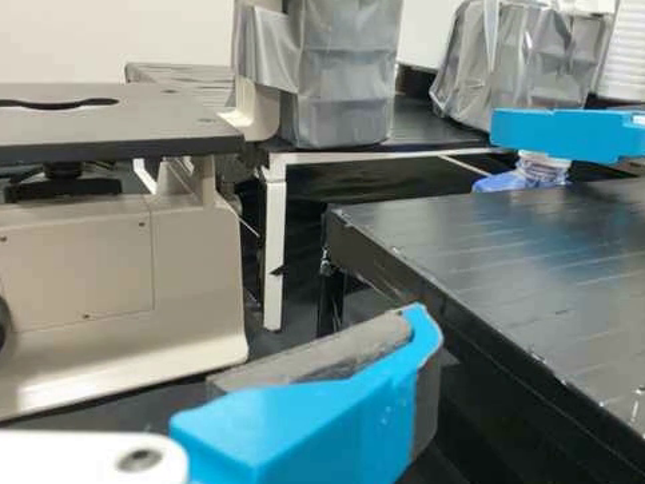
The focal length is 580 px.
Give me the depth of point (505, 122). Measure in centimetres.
43 centimetres.

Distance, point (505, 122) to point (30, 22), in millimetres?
823 millimetres.

